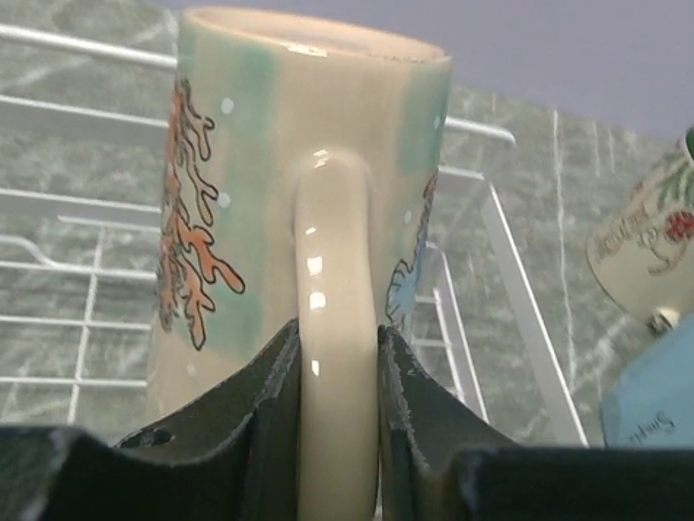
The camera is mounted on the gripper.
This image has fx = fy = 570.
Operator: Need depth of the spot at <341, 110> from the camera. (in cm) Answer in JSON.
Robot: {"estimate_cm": 13.2}
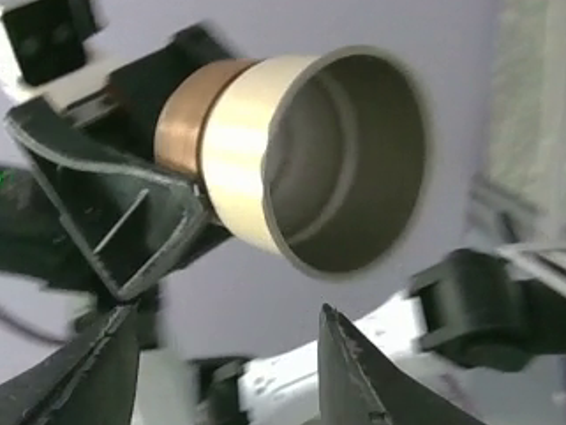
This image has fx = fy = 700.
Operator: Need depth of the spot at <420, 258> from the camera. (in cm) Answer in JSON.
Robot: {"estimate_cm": 84.9}
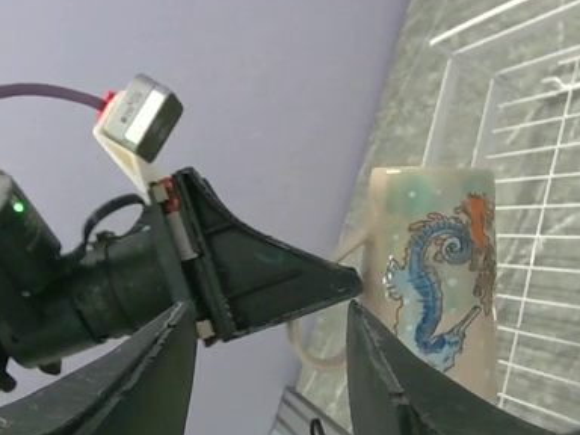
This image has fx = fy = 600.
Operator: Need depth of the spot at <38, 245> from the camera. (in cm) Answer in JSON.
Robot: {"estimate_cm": 31.1}
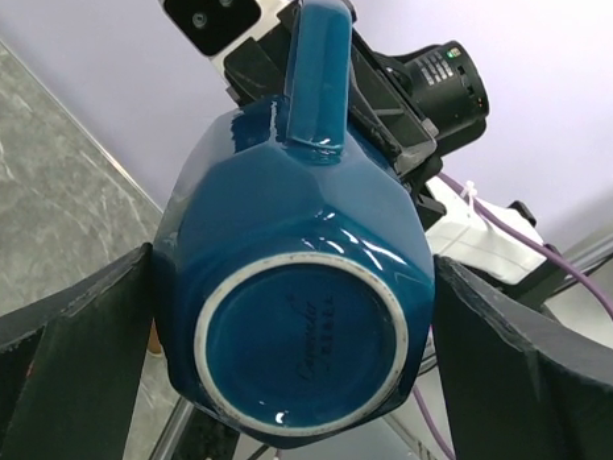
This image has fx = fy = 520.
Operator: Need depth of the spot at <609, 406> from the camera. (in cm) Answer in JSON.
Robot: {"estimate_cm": 5.5}
